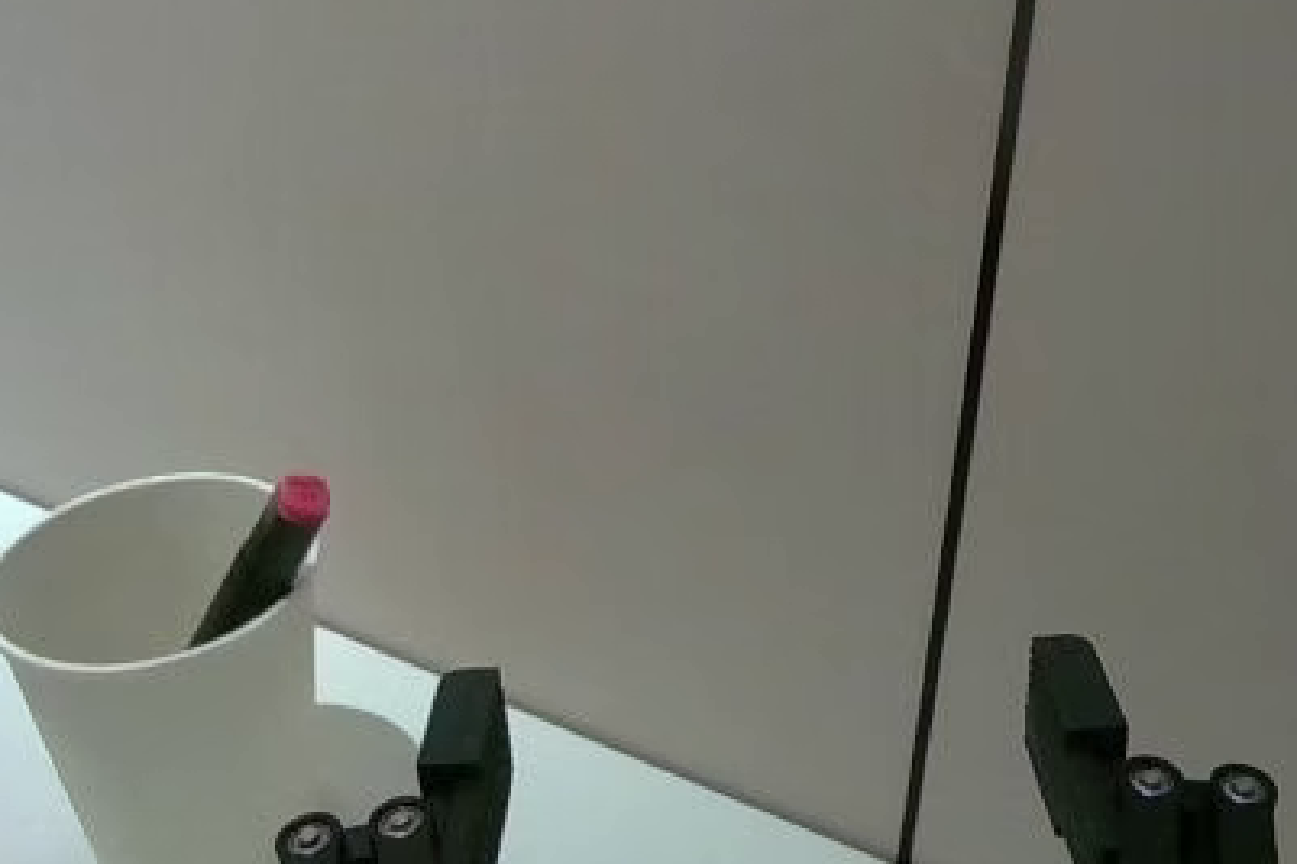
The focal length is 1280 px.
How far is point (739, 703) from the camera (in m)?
0.413
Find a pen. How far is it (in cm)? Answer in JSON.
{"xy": [266, 564], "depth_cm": 34.0}
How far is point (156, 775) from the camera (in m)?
0.343
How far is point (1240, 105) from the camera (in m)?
0.270
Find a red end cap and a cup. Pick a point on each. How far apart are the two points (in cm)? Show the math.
Red end cap: at (302, 496), depth ≈ 33.0 cm
Cup: at (179, 749), depth ≈ 34.0 cm
Difference across the image ≈ 7.9 cm
Depth difference = 34.0 - 33.0 = 1.0 cm
Straight-line distance = sqrt(difference across the image^2 + depth difference^2) = sqrt(7.9^2 + 1.0^2) = 8.0 cm
